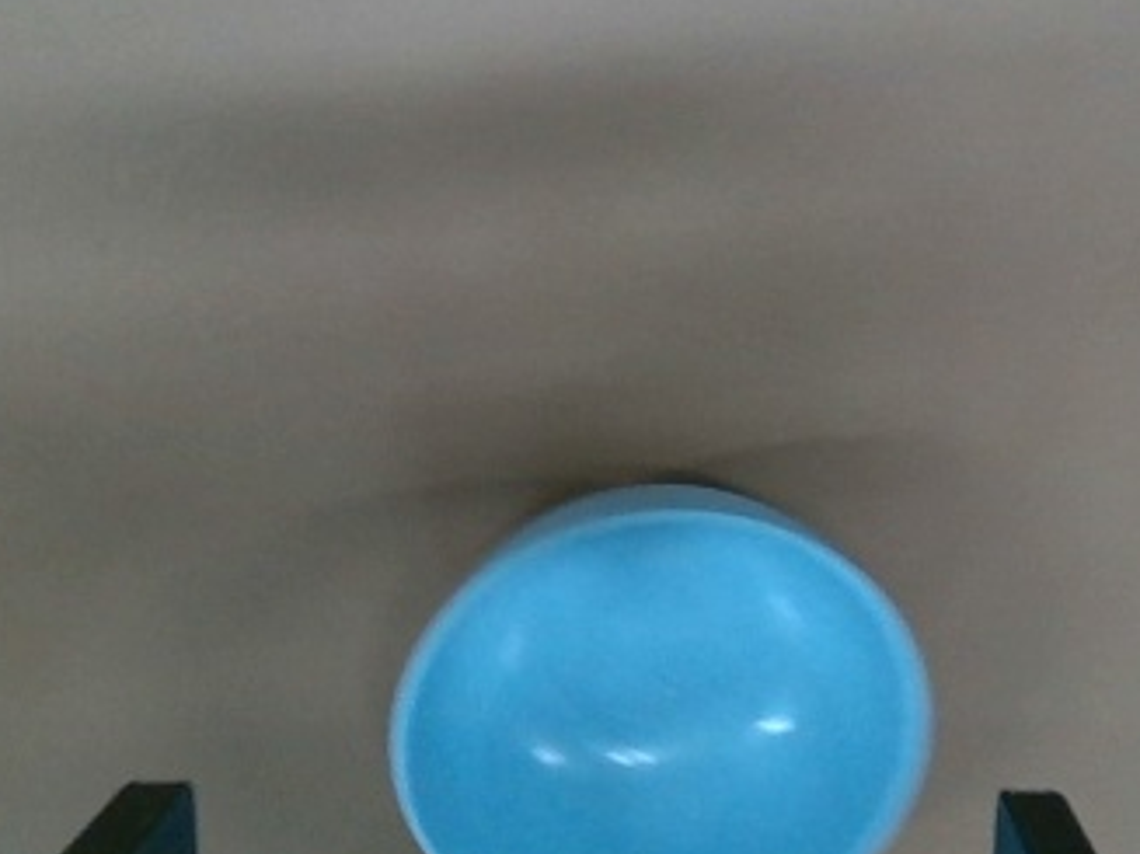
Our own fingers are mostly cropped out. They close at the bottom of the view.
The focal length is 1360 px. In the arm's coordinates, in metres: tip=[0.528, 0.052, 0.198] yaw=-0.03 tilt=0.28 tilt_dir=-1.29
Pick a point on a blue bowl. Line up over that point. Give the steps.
Blue bowl: at (664, 712)
Spot straight below the gripper: (577, 284)
Error right in the image ≈ 0.019 m
Error up in the image ≈ -0.128 m
Image right, in the arm's axes = (cos(yaw), sin(yaw)) = (cos(-0.03), sin(-0.03)) = (1.000, -0.030)
Image up, in the arm's axes = (-sin(yaw), cos(yaw)) = (0.030, 1.000)
Move = error right × image right + error up × image up = 0.019 × (1.000, -0.030) + (-0.128) × (0.030, 1.000) = (0.015, -0.129) m
New position = tip + move = (0.528, 0.052) + (0.015, -0.129) = (0.543, -0.077) m
Length of the move = √(0.015² + (-0.129)²) = 0.130 m
Lined up to begin with (within 0.02 m)? 0.130 ≥ 0.02, so no
